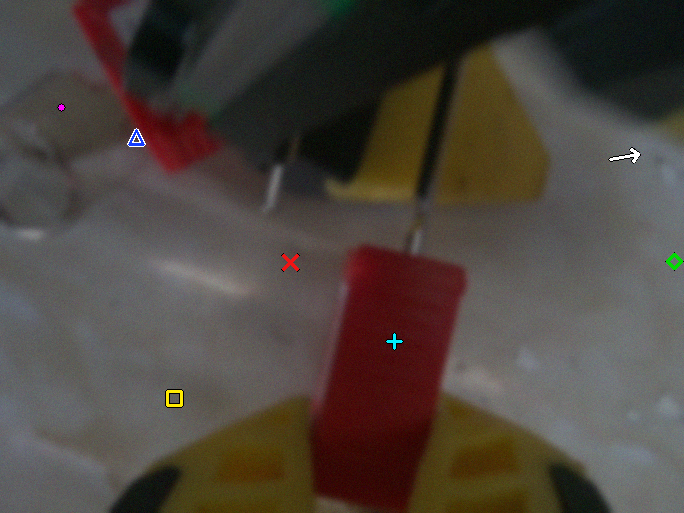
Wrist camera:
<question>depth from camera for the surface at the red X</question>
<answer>11.4 cm</answer>
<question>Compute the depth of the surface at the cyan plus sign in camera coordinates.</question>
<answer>7.6 cm</answer>
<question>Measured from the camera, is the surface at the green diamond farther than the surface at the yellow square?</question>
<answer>yes</answer>
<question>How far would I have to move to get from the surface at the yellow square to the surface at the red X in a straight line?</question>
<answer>4.5 cm</answer>
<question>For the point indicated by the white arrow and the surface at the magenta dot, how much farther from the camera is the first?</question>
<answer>2.3 cm</answer>
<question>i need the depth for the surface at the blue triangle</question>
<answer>11.2 cm</answer>
